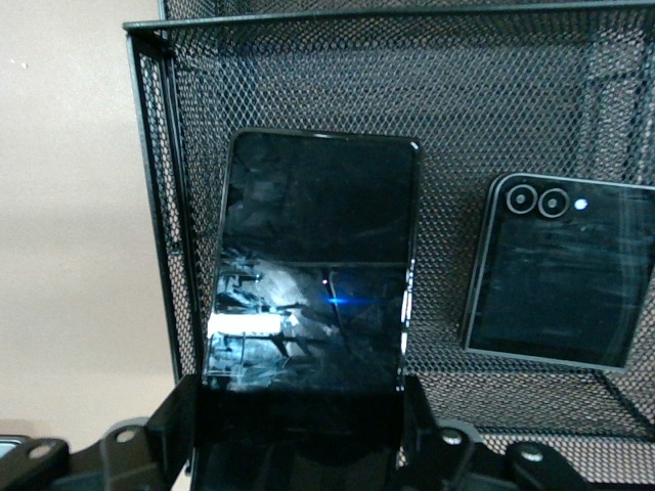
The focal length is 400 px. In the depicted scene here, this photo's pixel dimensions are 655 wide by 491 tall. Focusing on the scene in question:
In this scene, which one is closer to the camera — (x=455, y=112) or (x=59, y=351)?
(x=455, y=112)

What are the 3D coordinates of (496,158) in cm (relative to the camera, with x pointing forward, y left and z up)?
(28.8, -12.2, 6.5)

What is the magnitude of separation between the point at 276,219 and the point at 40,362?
1.154ft

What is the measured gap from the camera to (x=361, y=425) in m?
0.137

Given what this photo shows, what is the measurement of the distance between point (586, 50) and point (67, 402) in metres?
0.520

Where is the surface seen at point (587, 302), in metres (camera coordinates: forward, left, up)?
(0.174, -0.114, -0.024)

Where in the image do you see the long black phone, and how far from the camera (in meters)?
(312,265), 0.142 meters

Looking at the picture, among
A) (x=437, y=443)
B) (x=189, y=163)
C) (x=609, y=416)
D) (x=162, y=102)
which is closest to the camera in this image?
(x=437, y=443)

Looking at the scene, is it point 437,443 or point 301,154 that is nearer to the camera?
point 437,443

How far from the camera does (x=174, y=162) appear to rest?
0.572 feet

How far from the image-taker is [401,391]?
0.451ft

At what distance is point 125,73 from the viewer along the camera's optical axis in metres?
0.297

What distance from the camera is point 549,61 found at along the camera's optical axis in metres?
0.272

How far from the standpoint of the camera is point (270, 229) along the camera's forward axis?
0.470ft

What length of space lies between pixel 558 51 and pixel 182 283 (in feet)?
0.936

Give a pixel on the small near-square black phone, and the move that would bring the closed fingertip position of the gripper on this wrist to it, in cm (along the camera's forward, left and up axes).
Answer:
(560, 275), offset (0.8, -11.2, 4.7)

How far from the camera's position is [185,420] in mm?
133

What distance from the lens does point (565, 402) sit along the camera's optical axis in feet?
0.747

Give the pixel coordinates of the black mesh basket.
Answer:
[164,205]

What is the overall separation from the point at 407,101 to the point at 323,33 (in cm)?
14.5
